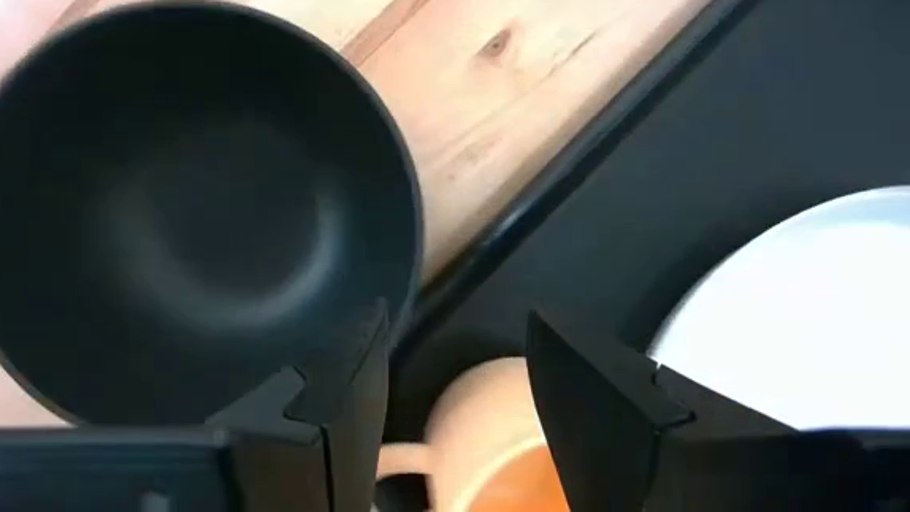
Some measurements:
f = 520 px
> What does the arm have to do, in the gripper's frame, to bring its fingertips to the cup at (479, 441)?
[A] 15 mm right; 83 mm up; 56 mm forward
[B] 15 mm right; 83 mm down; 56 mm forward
B
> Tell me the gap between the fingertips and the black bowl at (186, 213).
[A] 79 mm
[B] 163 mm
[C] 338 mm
B
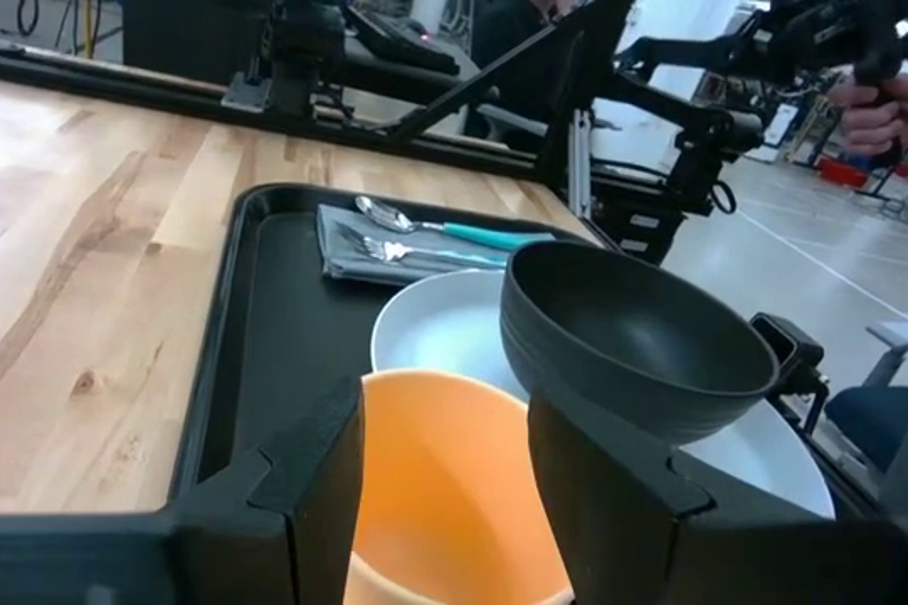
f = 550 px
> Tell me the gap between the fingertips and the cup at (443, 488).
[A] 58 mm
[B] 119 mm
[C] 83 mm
B
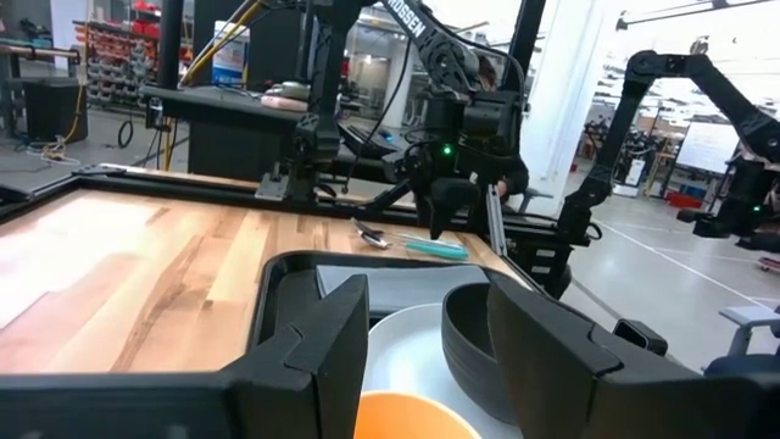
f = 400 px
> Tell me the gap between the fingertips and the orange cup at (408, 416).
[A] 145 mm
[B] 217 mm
A
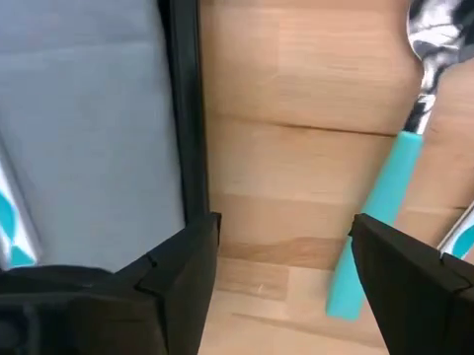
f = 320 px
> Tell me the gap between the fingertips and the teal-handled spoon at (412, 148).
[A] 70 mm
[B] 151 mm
A
